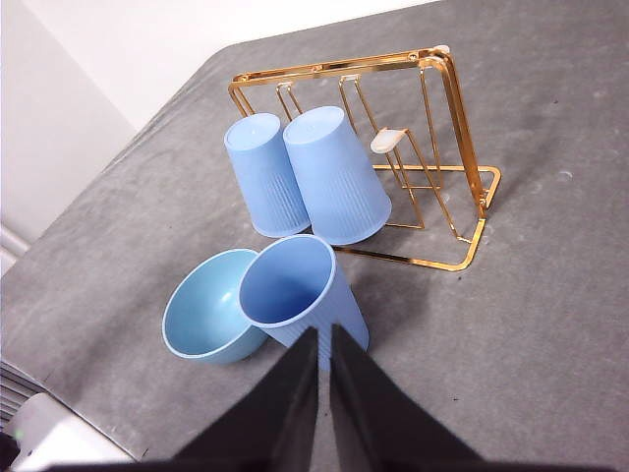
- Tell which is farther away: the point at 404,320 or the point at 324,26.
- The point at 324,26
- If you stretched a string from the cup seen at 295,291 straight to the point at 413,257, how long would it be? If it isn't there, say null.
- 0.124 m
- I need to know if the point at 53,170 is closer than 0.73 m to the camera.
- No
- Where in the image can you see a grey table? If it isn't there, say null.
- 550,324
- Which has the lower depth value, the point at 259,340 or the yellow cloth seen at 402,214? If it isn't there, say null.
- null
